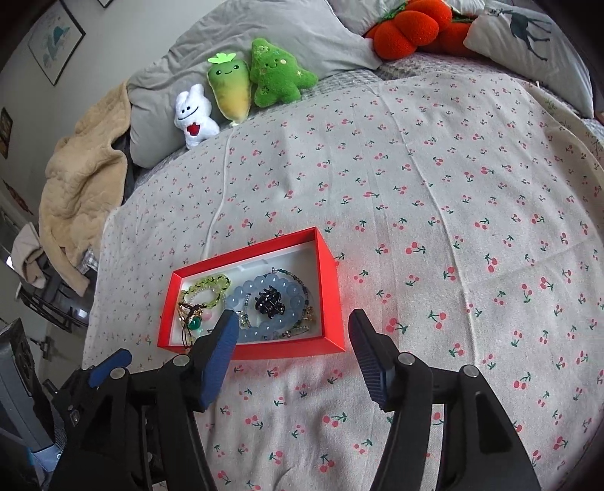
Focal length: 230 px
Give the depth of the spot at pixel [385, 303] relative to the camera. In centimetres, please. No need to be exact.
18 centimetres.
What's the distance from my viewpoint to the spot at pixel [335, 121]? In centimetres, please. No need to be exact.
32 centimetres.
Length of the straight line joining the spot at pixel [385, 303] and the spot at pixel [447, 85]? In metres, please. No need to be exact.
0.38 metres.
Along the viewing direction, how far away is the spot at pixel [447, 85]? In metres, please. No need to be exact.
0.25 metres.
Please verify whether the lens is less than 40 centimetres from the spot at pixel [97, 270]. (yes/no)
No.
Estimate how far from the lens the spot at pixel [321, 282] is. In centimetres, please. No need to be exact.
16 centimetres.
